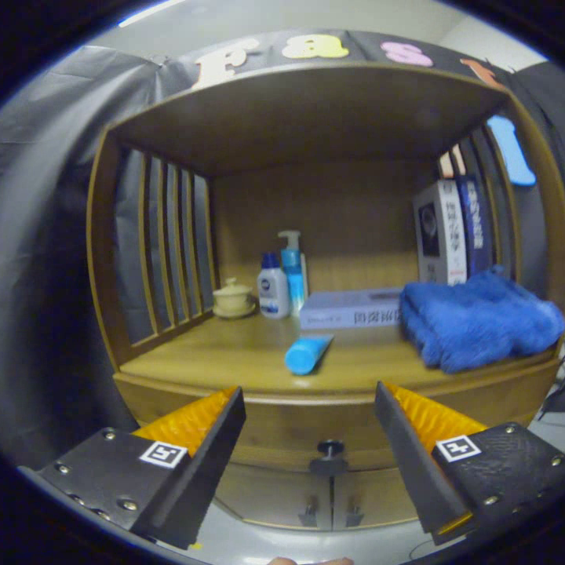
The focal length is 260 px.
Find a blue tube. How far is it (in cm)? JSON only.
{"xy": [308, 354], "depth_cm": 23.5}
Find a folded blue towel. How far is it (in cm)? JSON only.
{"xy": [479, 318], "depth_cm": 20.0}
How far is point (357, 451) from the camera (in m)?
0.20
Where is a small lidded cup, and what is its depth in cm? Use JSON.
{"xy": [233, 298], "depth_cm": 46.6}
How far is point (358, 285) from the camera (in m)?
0.53
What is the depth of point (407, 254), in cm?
51.1
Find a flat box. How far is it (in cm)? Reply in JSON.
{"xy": [350, 308], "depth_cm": 38.0}
